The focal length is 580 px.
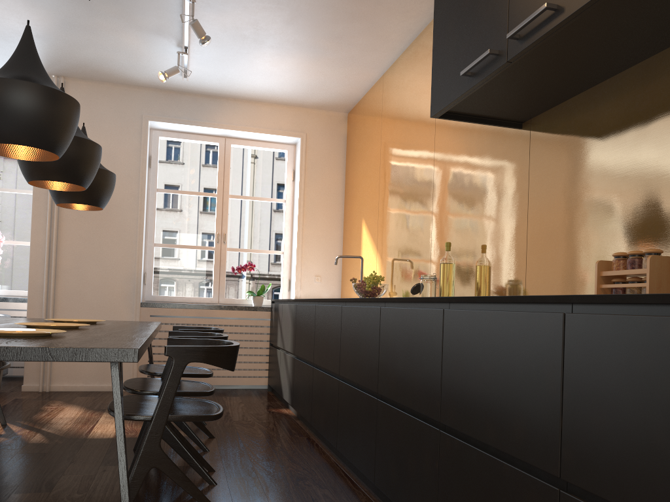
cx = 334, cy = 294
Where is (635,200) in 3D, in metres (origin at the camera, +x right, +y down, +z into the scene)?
(1.07, -0.34, 2.07)

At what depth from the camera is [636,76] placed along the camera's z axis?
6.84 ft

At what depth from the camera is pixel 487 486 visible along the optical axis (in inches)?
63.8

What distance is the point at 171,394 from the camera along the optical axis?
7.17 feet

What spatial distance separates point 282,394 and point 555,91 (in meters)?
3.23

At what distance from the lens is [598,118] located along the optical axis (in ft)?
7.45

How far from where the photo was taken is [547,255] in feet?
8.37

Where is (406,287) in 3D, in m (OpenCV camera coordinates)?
(0.51, -0.05, 4.12)

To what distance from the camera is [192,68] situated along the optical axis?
4.85 m

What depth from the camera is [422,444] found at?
6.74 feet

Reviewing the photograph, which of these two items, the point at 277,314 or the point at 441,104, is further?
the point at 277,314

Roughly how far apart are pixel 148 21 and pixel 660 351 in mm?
4077

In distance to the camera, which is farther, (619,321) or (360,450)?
(360,450)

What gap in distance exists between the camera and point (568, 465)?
1289mm

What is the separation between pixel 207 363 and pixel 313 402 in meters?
1.54

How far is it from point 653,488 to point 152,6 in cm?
402

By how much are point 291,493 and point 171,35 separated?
3405mm

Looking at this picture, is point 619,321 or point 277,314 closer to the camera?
point 619,321

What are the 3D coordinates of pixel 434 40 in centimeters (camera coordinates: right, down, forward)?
(46, -117, 267)

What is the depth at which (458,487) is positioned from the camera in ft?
5.85

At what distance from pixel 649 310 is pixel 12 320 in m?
3.60

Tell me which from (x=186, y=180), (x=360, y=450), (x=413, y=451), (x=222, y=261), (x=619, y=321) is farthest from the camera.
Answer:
(x=186, y=180)

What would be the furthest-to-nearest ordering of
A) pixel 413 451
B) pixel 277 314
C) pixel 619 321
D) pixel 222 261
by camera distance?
pixel 222 261 → pixel 277 314 → pixel 413 451 → pixel 619 321
